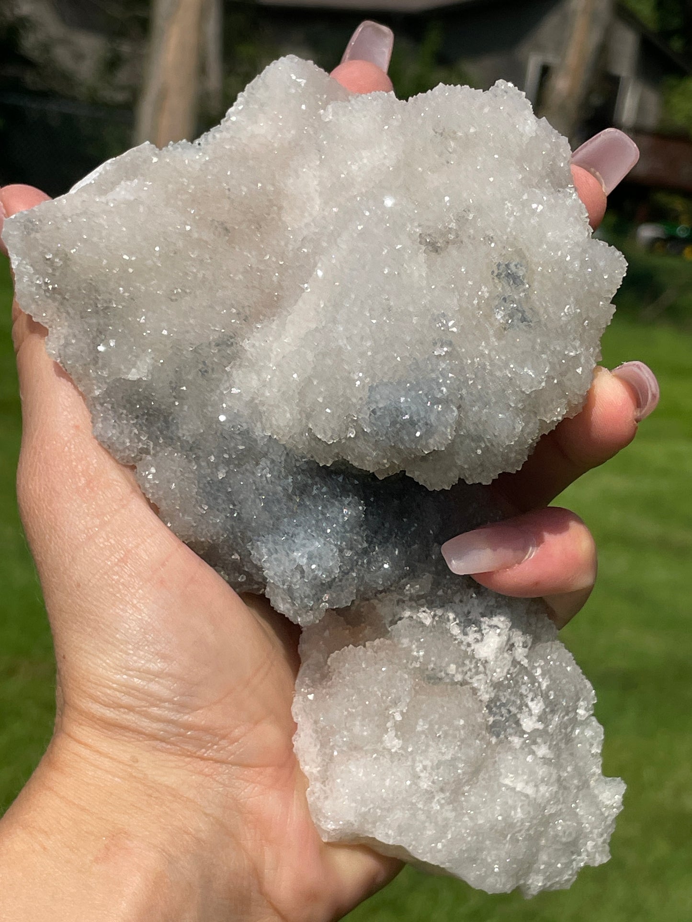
Can you tell how far the spot at pixel (508,695) is from the camera? In centimetres, please. ~24.3 centimetres
Report the depth value at the druzy crystal specimen at (454,738). In centimetres, please. ~23.7 centimetres
Where along the depth axis is the spot at pixel (402,588), counting from the camera? In centimetres, please. ~24.4 centimetres
The spot at pixel (198,213): more than 40 centimetres from the lens or not? Answer yes or no. no
What's the depth to the spot at pixel (103,767)? In centimetres, please. ~23.4 centimetres
